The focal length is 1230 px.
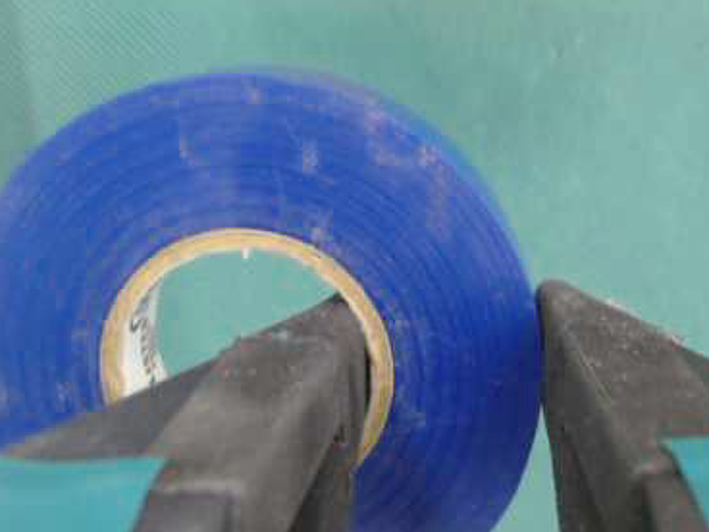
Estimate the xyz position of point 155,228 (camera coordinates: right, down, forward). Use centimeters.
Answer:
(-2.3, -0.4, 14.1)

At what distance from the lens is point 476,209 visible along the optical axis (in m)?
0.138

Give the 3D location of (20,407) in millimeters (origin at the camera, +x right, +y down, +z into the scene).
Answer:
(-39, 17, 147)

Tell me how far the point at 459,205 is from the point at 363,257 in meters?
0.013

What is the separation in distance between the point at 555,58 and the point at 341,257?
12.5 centimetres

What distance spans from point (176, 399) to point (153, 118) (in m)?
0.044

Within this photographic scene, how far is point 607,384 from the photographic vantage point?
0.107 m

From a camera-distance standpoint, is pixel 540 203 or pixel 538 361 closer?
pixel 538 361

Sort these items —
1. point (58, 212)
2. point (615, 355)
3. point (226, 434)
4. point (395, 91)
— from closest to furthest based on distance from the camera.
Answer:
1. point (226, 434)
2. point (615, 355)
3. point (58, 212)
4. point (395, 91)

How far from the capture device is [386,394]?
14.4 cm

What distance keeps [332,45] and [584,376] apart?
155mm

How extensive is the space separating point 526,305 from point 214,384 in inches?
1.86

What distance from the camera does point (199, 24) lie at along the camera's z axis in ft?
0.835

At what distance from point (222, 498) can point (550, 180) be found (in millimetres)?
182

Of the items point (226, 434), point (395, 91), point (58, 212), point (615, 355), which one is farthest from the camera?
point (395, 91)

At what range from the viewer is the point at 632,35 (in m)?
0.248

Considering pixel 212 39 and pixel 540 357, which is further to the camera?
pixel 212 39

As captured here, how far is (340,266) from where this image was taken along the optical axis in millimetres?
141

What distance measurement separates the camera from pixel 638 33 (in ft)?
0.813

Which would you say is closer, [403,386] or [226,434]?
[226,434]

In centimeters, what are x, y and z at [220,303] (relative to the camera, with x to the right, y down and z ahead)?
(-2.8, 0.8, 26.3)

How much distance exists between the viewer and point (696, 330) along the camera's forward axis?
0.841ft

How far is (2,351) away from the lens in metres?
0.146
